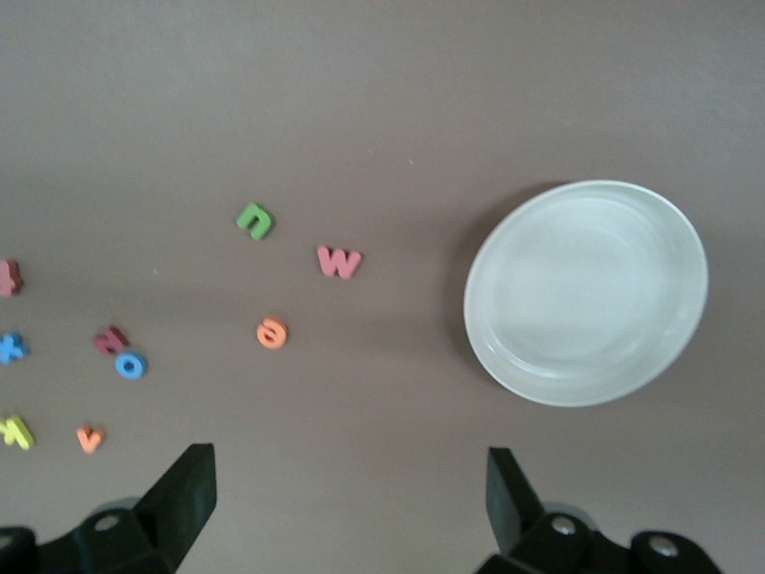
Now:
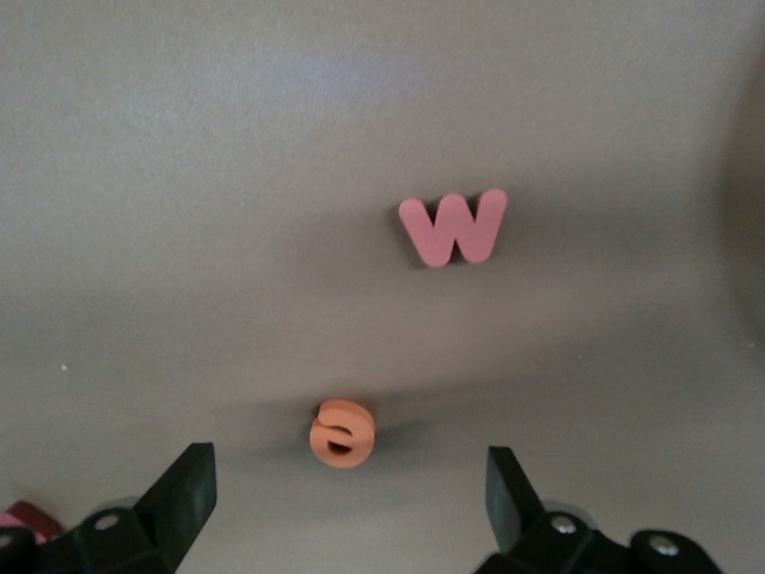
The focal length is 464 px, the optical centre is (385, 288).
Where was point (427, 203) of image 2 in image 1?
[329, 249]
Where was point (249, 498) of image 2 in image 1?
[222, 352]
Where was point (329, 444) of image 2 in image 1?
[265, 335]
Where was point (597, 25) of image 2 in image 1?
[410, 202]
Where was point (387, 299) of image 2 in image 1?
[305, 282]
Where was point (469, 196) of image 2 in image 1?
[346, 251]
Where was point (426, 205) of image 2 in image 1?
[329, 249]
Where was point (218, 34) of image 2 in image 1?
[262, 161]
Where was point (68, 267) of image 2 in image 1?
[171, 232]
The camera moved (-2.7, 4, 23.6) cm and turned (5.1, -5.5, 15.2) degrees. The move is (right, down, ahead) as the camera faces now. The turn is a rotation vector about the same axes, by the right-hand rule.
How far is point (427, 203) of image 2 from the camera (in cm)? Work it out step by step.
Match in image 1: (329, 249)
Lens distortion: small
Corrected for the turn = (329, 249) rotated by (-5.1, 5.5, -15.2) degrees = (371, 300)
Parallax in y = 300 - 203 = 97 px
Pixels from centre = 300 - 288 = 12 px
Depth = (focal length × move down - pixels from centre × move ahead) / parallax = (464 × 4 - 12 × 23.6) / 97 = (1856 - 283.2) / 97 = 1572.8 / 97 = 16.2 cm
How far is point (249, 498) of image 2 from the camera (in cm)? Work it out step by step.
Match in image 1: (222, 352)
Lens distortion: small
Corrected for the turn = (222, 352) rotated by (-5.1, 5.5, -15.2) degrees = (295, 427)
Parallax in y = 427 - 498 = -71 px
Pixels from centre = 427 - 288 = 139 px
Depth = (focal length × move down - pixels from centre × move ahead) / parallax = (464 × 4 - 139 × 23.6) / (-71) = (1856 - 3280.4) / (-71) = -1424.4 / (-71) = 20.1 cm
